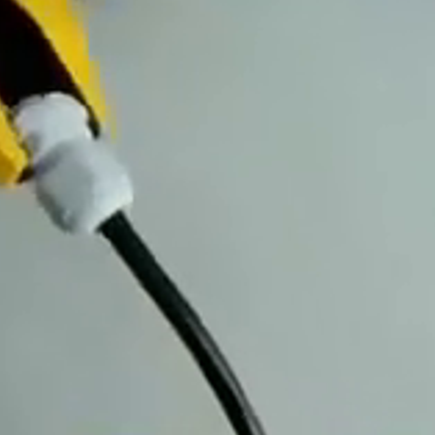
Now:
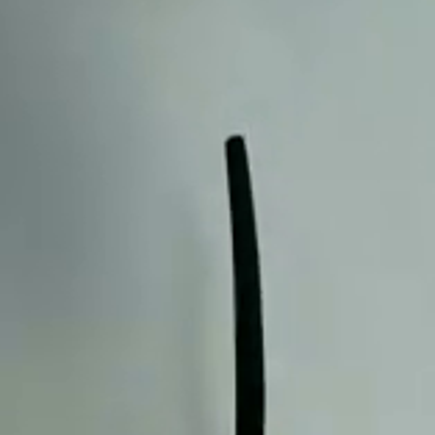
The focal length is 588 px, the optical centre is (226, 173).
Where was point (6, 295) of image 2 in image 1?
[24, 192]
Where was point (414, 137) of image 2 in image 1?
[186, 107]
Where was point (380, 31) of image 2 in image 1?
[161, 67]
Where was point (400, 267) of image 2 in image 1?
[191, 154]
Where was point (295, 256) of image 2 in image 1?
[144, 157]
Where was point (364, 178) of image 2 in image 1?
[166, 126]
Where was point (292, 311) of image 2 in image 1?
[149, 175]
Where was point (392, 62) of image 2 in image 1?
[169, 79]
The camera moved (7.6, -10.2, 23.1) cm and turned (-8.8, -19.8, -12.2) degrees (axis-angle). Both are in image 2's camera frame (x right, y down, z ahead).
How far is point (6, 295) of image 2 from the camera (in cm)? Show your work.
Same point in image 1: (24, 192)
Lens distortion: too large to triangulate
Depth by eye: about 17.6 cm
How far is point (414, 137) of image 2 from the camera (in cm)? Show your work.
Same point in image 1: (186, 107)
Lens distortion: too large to triangulate
Depth by eye: about 22.6 cm
